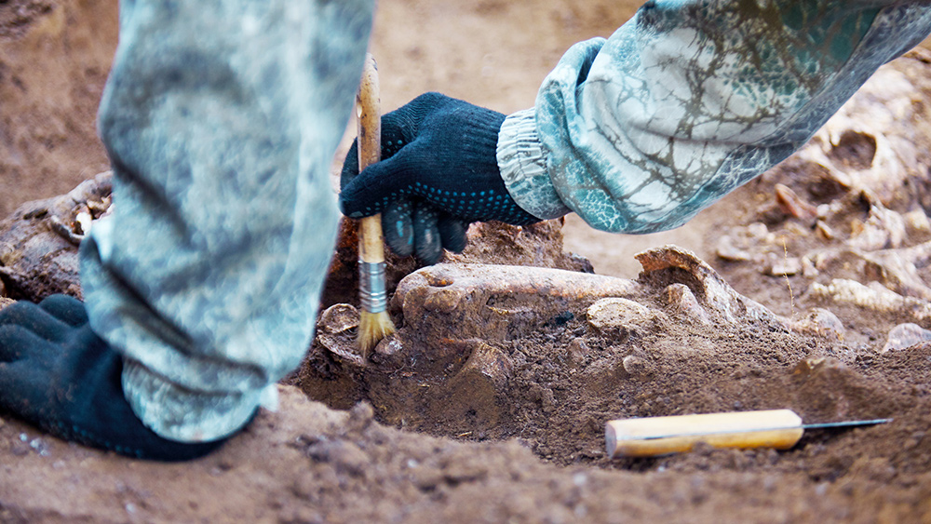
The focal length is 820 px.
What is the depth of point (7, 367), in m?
0.455
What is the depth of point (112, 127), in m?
0.382
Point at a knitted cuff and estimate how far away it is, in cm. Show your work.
Pixel: (527, 167)
Edges: (509, 115), (545, 219)
Size in the image = √((545 − 509)² + (219 − 115)²) = 110 px
Real size ≈ 7.5 cm
Depth = focal length × real size ÷ size in the image = 820 × 7.5 ÷ 110 = 55.9 cm
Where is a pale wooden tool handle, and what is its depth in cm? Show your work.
Pixel: (369, 156)
Edges: (367, 54), (372, 262)
Size in the image = √((372 − 367)² + (262 − 54)²) = 208 px
Real size ≈ 15.8 cm
Depth = focal length × real size ÷ size in the image = 820 × 15.8 ÷ 208 = 62.3 cm
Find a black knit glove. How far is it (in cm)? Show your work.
Pixel: (433, 177)
Edges: (349, 216), (504, 119)
Size in the image = √((504 − 349)² + (216 − 119)²) = 183 px
Real size ≈ 13.1 cm
Depth = focal length × real size ÷ size in the image = 820 × 13.1 ÷ 183 = 58.7 cm
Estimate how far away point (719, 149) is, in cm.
54.6
